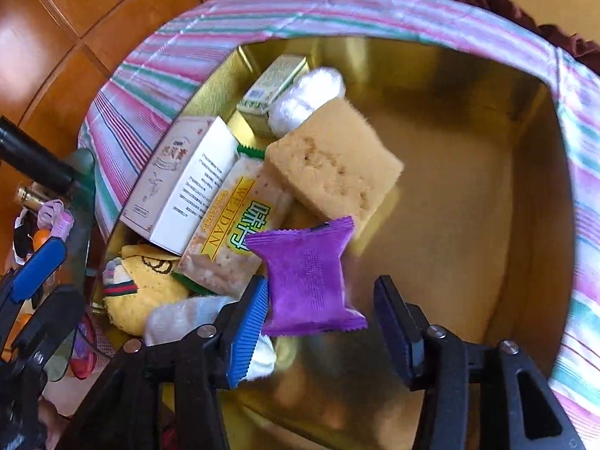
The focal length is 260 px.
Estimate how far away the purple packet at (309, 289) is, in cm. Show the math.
Actual size ≈ 5.3 cm
Endpoints: (298, 229), (317, 332)
Apparent size = √((317 - 298)² + (332 - 229)²) = 105 px
Depth = focal length · actual size / apparent size = 260 · 5.3 / 105 = 13.1 cm
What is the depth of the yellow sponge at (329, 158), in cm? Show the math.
Actual size ≈ 6.6 cm
Endpoints: (298, 126), (377, 208)
Apparent size = √((377 - 298)² + (208 - 126)²) = 114 px
Depth = focal length · actual size / apparent size = 260 · 6.6 / 114 = 15.1 cm
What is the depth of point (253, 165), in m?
0.174
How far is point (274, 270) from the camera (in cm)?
12.6
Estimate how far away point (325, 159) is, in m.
0.142
